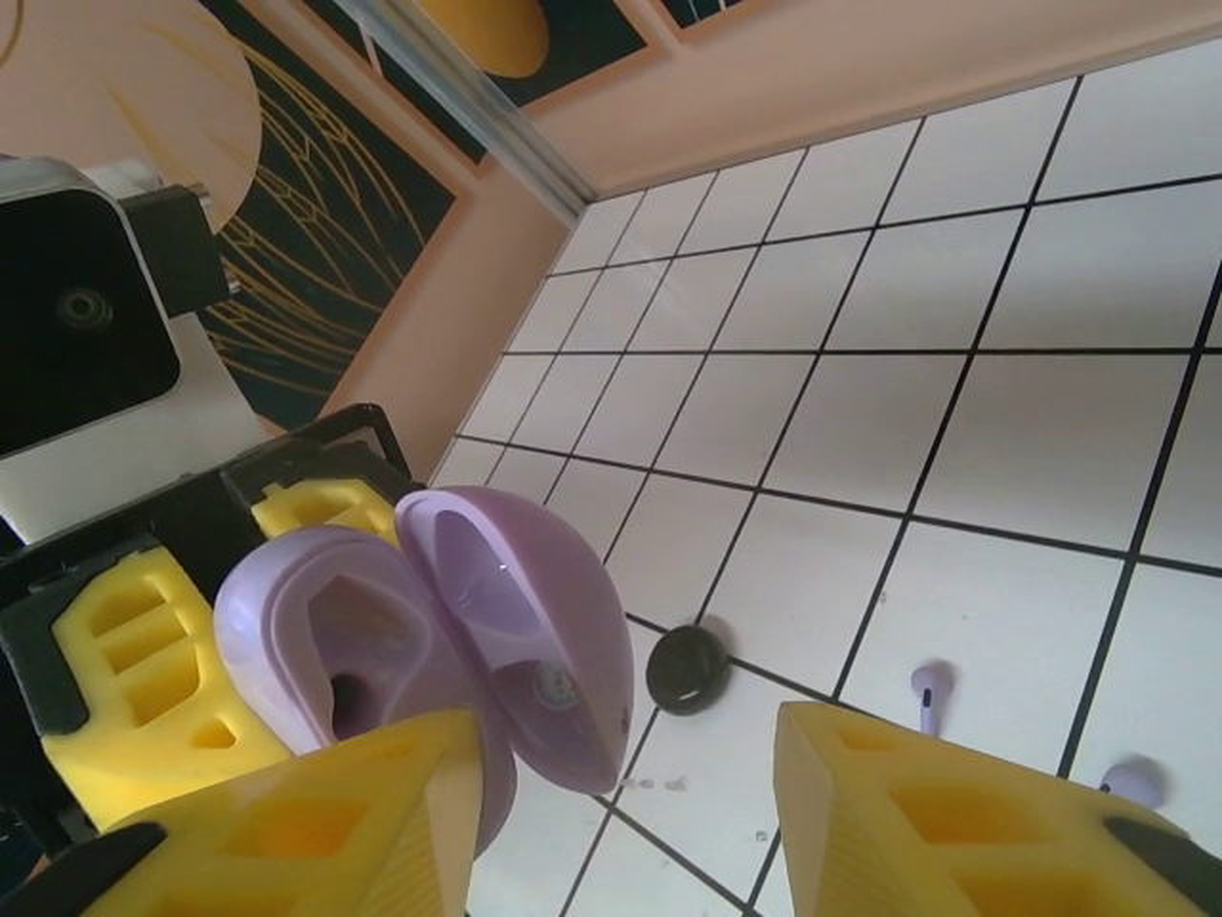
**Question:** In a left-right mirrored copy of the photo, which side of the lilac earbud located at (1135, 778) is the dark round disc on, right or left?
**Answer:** Right.

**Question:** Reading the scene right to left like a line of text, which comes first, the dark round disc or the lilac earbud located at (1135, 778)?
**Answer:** The lilac earbud.

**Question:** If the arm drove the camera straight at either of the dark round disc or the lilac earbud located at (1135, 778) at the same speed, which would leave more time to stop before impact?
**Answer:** The dark round disc.

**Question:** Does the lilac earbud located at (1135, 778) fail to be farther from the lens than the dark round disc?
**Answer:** Yes.

